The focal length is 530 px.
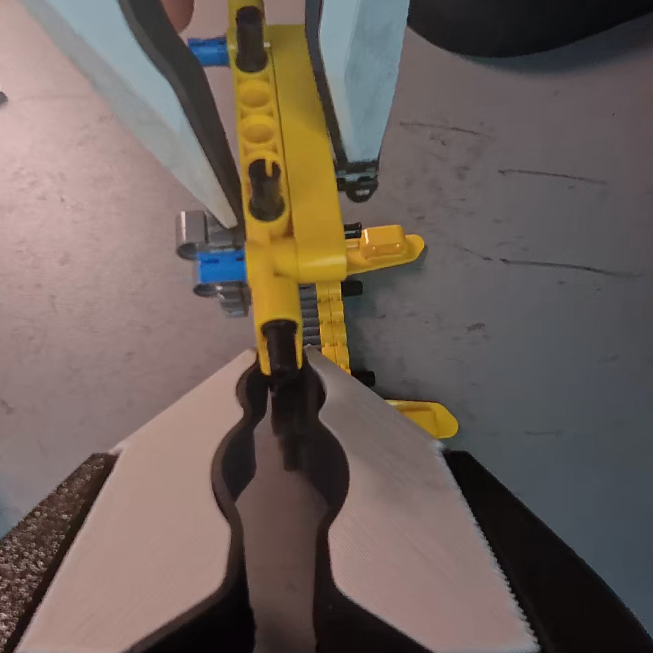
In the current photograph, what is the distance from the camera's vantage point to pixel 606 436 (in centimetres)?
16.0

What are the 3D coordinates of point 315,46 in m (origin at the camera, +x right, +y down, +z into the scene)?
(-0.003, -0.041, 0.088)

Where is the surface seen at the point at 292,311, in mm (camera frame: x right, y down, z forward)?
(-6, -1, 85)

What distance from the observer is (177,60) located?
0.09 m

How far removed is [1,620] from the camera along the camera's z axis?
0.194 feet

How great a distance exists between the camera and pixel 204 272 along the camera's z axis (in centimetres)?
8.8

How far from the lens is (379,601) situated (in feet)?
0.21

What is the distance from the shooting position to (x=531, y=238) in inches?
7.57

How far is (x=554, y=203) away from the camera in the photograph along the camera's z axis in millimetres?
199

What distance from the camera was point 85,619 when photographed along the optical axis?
2.36 inches

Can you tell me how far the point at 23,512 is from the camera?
0.479 feet
